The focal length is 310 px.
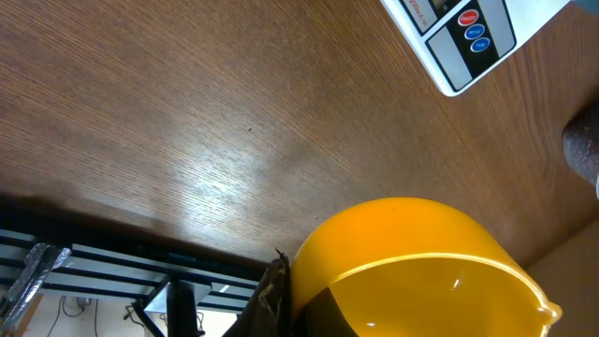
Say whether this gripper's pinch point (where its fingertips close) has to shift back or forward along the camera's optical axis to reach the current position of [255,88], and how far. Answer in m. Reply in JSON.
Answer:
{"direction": "forward", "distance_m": 0.113}

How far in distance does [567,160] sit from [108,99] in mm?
563

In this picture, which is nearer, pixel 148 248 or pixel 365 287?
pixel 365 287

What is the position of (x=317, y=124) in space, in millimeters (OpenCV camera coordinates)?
(14, -36, 246)

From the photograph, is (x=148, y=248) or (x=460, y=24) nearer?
(x=460, y=24)

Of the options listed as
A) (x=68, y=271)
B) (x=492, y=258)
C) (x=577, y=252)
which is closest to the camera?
(x=492, y=258)

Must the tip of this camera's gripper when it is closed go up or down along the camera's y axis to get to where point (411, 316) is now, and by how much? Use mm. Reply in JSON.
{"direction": "down", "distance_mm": 19}

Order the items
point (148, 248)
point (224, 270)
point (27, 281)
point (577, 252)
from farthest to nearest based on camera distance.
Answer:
point (577, 252)
point (224, 270)
point (148, 248)
point (27, 281)

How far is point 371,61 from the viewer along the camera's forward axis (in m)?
0.23

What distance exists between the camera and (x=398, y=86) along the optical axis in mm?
251

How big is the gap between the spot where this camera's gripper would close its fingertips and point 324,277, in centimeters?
2.3

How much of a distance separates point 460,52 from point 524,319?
7.90 inches

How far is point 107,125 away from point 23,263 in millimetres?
116

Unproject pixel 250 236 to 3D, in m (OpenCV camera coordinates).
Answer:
(-0.049, 0.067, 0.304)

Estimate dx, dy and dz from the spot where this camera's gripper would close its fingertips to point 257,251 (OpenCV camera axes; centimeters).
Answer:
(-4.4, 5.4, 22.8)

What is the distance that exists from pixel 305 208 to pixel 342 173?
0.05 metres

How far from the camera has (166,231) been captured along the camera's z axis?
26.1 centimetres

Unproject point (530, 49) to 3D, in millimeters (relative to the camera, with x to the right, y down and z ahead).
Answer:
(214, -111, 279)

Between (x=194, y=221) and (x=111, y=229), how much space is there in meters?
0.06

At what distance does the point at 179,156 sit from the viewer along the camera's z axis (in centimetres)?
22.1

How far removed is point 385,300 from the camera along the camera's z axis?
0.11 meters

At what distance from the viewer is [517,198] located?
1.552 ft

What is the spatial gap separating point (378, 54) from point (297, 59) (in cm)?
6.5

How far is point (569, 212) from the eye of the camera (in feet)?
1.98

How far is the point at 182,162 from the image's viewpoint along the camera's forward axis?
0.23 meters

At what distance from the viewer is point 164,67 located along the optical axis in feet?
0.59

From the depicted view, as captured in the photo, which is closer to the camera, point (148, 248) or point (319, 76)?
point (319, 76)
